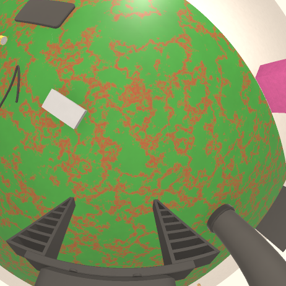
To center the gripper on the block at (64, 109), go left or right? Left.
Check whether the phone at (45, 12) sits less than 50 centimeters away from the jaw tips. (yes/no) Yes.
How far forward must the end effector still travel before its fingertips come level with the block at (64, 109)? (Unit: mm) 108 millimeters.
